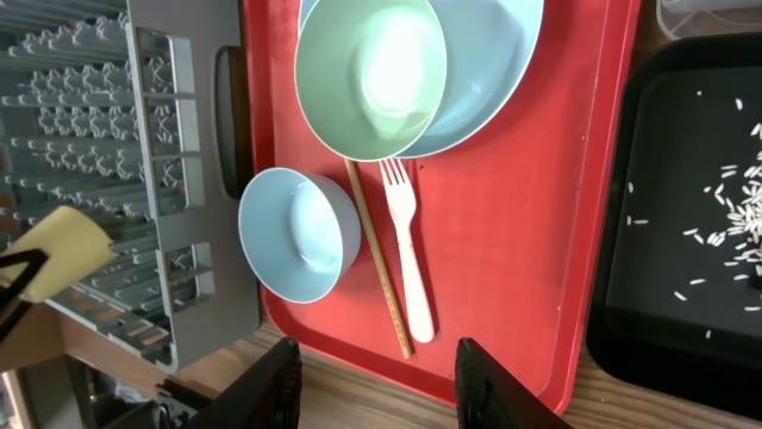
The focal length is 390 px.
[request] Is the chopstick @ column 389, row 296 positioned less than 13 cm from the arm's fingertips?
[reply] No
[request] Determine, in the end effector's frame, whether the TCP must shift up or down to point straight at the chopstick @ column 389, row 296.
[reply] Down
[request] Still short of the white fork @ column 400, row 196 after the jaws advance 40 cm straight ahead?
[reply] No
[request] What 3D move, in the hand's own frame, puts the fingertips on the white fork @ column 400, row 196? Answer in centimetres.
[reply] 1.7 cm to the right, 4.4 cm down, 21.5 cm forward
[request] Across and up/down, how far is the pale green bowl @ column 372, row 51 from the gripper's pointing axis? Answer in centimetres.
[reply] 0.6 cm to the left, 6.1 cm up
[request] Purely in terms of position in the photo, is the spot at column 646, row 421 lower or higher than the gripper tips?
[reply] Lower
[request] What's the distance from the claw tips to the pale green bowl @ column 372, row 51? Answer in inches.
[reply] 10.2 in
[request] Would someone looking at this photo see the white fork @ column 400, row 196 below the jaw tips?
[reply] No
